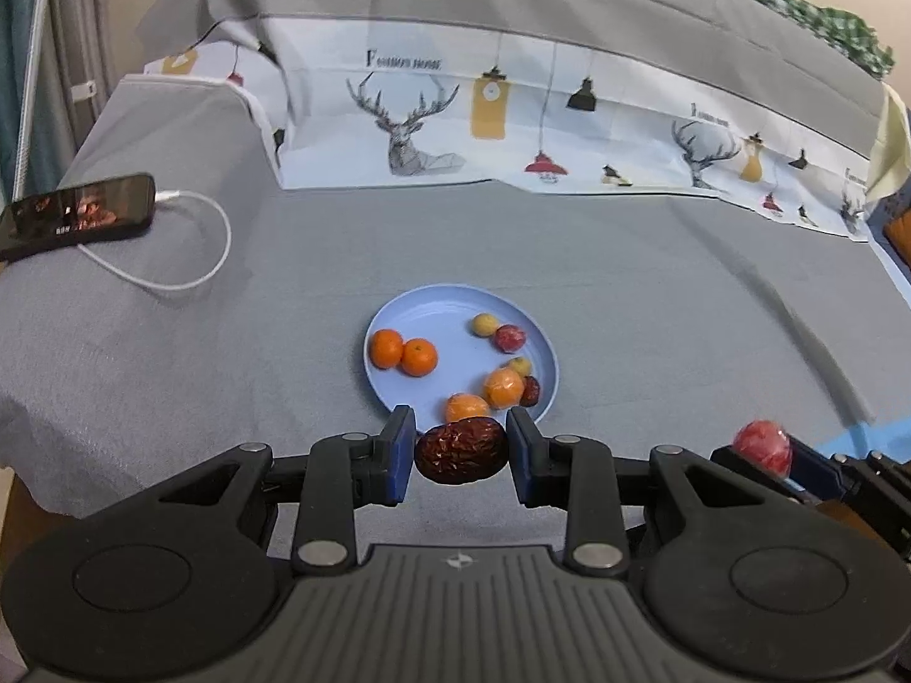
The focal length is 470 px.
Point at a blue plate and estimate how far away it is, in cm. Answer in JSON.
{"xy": [427, 306], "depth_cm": 51.4}
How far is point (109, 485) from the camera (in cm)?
21.4
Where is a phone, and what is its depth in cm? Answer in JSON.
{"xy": [72, 215], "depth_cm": 27.7}
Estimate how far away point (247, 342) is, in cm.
40.4
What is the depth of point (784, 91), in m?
0.774
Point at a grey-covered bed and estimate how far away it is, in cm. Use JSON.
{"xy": [666, 294], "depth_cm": 62.6}
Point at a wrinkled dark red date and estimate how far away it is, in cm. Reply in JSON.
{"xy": [462, 449], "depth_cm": 13.2}
